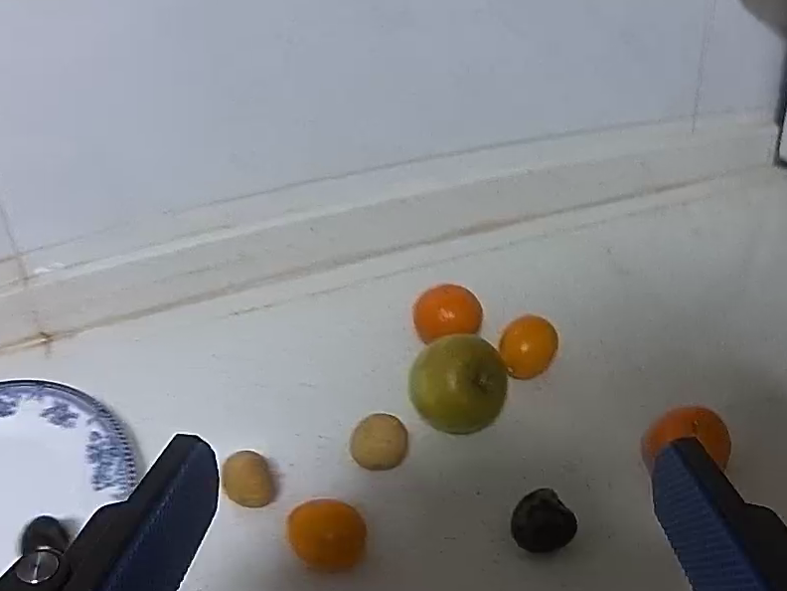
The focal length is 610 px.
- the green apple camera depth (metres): 0.284
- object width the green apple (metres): 0.047
